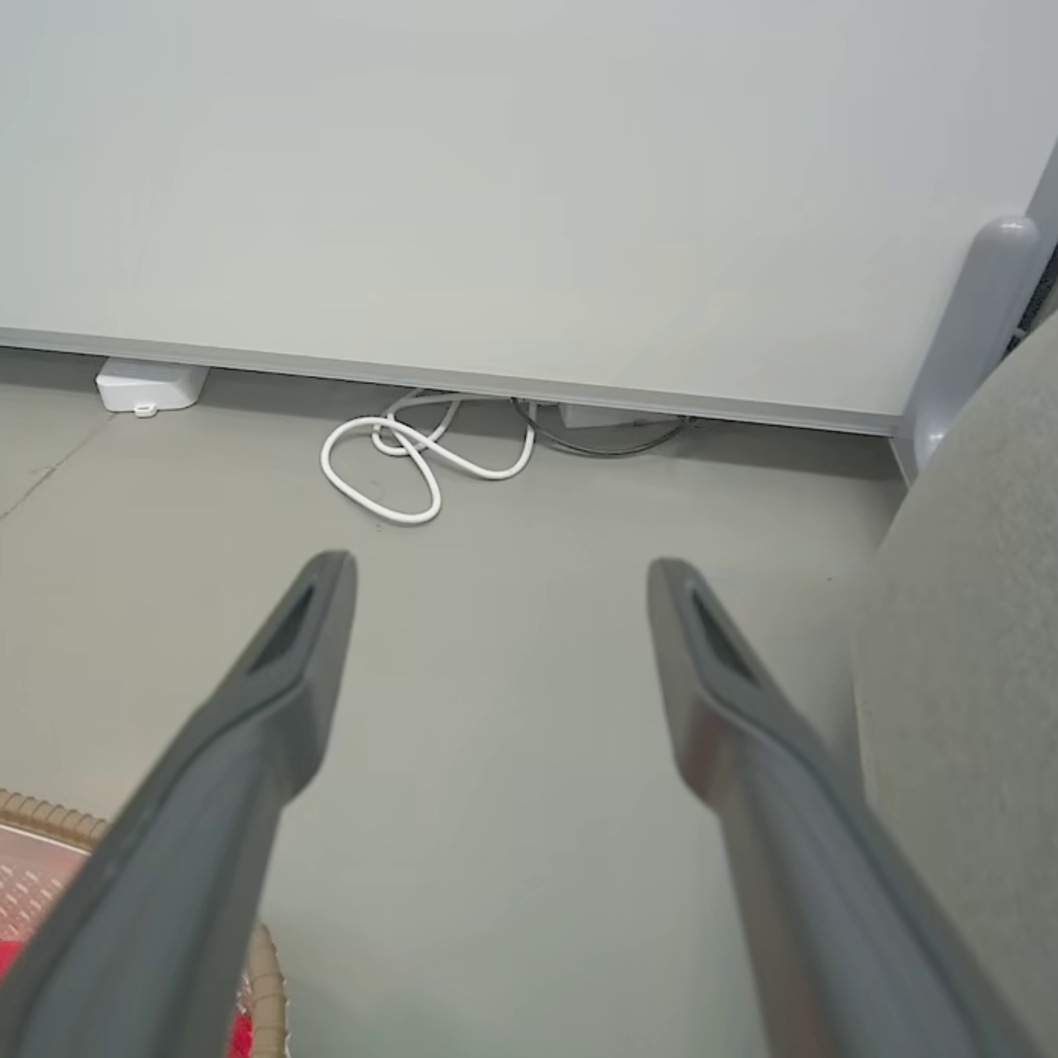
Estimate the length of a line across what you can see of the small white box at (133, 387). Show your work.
Actual span: about 10.0 cm
Edges: (96, 384), (200, 393)
Span in the image = sqrt((200 - 96)^2 + (393 - 384)^2) = 104 px
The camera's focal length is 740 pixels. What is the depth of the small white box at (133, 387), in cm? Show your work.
Depth = focal length * actual span / span in the image = 740 * 10.0 / 104 = 71.2 cm
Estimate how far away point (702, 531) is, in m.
0.618
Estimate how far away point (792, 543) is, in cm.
60.8
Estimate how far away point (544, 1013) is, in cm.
36.7
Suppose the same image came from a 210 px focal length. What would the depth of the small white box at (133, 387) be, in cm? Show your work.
Depth = focal length * actual span / span in the image = 210 * 10.0 / 104 = 20.2 cm
